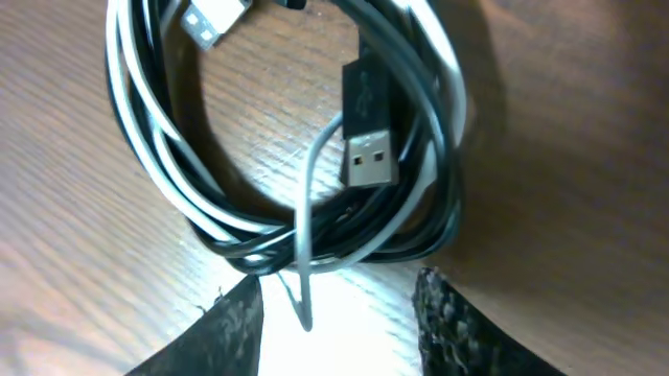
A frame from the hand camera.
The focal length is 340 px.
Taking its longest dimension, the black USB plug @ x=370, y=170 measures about 36 millimeters.
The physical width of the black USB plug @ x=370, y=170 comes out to 13 millimeters.
